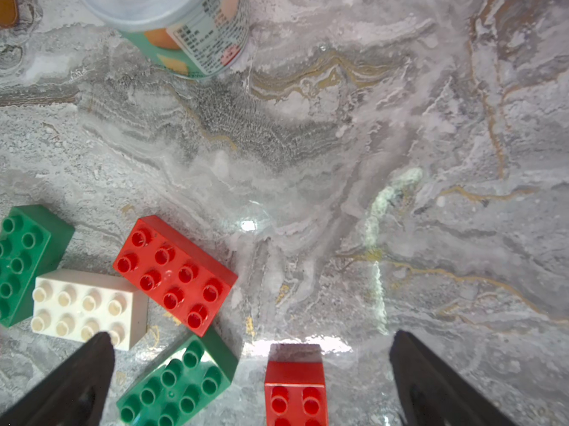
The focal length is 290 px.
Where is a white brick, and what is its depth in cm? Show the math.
Position in the image: (68, 291)
Edge pixels: (33, 296), (146, 318)
Size in pixels = sqrt((146 - 33)**2 + (318 - 296)**2) = 115 px
True size ~ 6.6 cm
Distance from the camera = focal length * true size / size in pixels = 290 * 6.6 / 115 = 16.6 cm
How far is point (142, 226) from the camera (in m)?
0.161
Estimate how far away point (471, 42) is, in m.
0.152
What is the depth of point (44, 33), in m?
0.193
